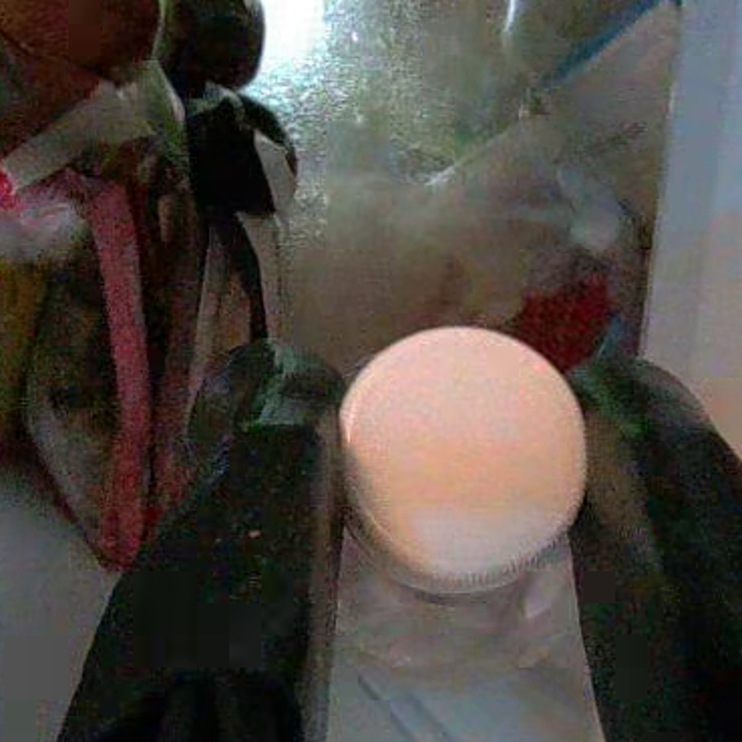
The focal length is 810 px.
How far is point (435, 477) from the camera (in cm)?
8.7
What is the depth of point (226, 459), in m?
0.074
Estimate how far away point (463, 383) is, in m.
0.091
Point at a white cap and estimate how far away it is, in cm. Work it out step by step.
Position in the image: (463, 435)
Endpoints: (445, 328), (488, 586)
Apparent span = sqrt((488 - 445)**2 + (586 - 328)**2) = 262 px
Actual span ~ 2.8 cm
Depth = focal length * actual span / apparent span = 810 * 2.8 / 262 = 8.7 cm
